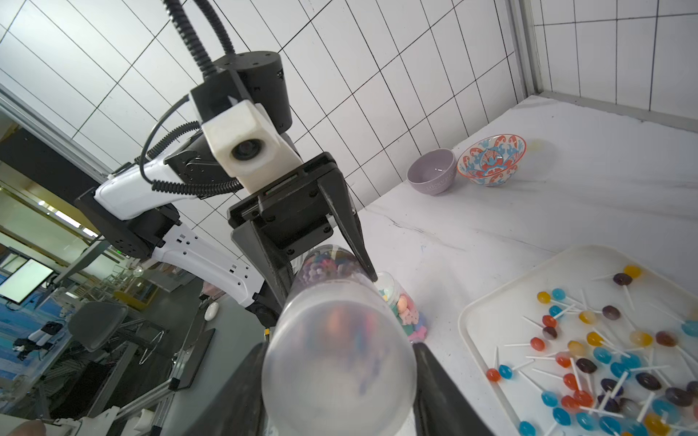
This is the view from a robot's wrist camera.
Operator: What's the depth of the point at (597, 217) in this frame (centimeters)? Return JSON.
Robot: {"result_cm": 37.5}
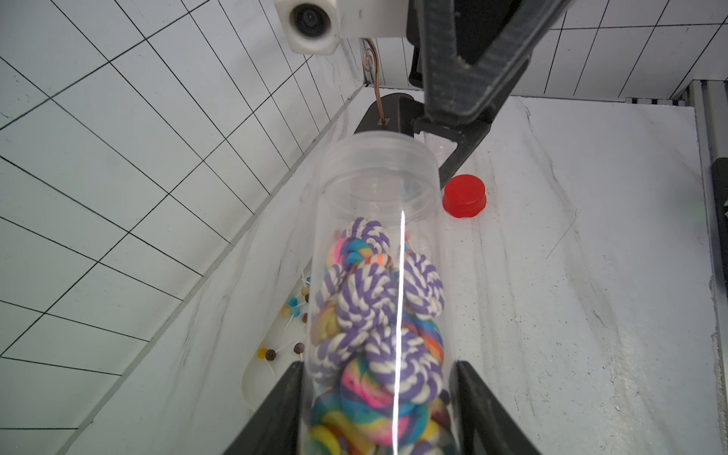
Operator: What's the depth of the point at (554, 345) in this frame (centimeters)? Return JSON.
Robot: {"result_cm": 30.5}
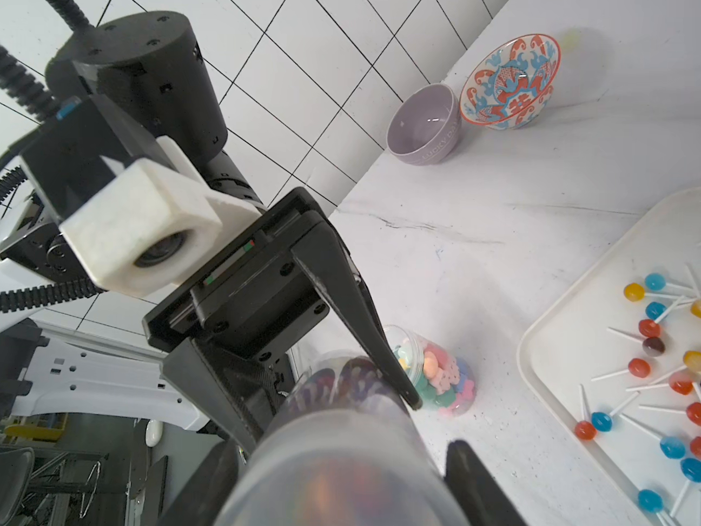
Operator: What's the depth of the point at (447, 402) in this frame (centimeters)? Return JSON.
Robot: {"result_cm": 36.8}
